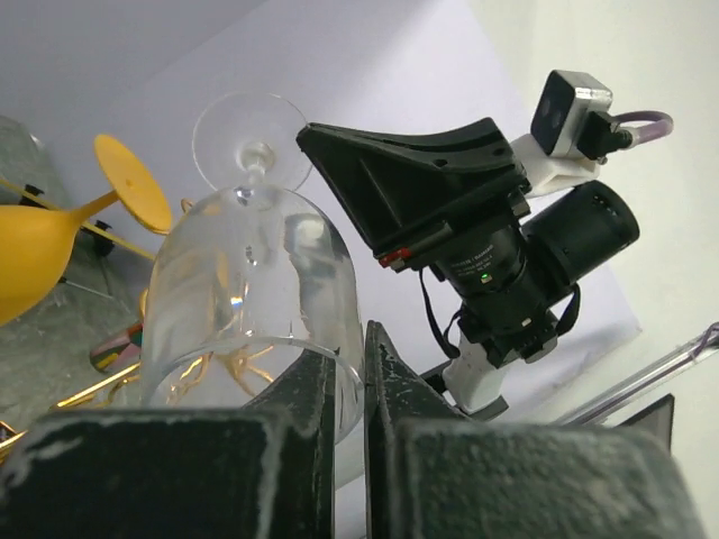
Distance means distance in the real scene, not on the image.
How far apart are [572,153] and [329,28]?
749 mm

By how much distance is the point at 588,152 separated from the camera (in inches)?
10.11

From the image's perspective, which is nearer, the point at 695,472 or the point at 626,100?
the point at 626,100

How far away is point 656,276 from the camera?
3.123 feet

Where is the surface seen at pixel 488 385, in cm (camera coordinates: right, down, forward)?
(14.9, 13.0, 50.3)

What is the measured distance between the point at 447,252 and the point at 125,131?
0.851 meters

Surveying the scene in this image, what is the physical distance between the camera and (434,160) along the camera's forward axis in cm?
25.1

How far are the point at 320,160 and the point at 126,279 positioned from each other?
0.744 m

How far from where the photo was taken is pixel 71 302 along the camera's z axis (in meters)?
0.667

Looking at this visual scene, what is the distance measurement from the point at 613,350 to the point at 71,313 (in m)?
1.040

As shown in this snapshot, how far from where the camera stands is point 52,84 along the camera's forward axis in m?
0.771

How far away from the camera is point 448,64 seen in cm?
87.4

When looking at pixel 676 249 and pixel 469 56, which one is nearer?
pixel 469 56

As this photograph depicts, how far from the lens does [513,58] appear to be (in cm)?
90.5

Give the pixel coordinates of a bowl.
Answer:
(247, 292)

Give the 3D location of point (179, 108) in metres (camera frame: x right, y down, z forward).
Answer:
(-0.359, -0.329, 0.875)

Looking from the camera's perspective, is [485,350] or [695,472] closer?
[485,350]

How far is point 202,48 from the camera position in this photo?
2.860ft
